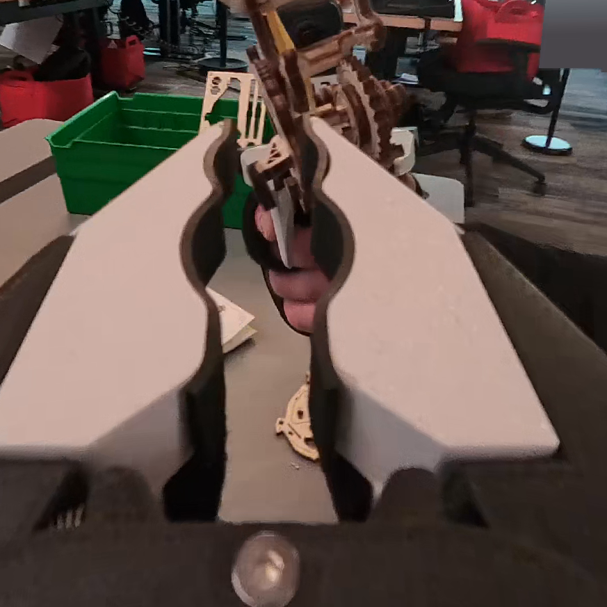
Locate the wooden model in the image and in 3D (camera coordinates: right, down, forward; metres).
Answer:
(314, 64), at (0.003, -0.074, 0.160)

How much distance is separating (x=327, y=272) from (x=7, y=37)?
13.270 ft

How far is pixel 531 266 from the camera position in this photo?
15.19 inches

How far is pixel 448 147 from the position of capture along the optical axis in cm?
253.7

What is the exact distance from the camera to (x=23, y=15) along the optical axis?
220.3 cm

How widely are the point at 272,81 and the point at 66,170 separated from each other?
1.769 ft

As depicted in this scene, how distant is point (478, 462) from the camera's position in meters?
0.069

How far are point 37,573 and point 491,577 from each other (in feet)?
0.130

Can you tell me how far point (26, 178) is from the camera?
736 millimetres

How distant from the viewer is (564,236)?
7.097 ft

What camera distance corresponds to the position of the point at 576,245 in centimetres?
210.8

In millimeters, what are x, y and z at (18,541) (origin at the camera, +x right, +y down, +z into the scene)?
(-28, 22, 59)

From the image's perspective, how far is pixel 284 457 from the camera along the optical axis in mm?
416

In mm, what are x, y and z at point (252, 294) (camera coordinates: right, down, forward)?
(-52, -18, 559)

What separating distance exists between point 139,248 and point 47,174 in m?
0.767
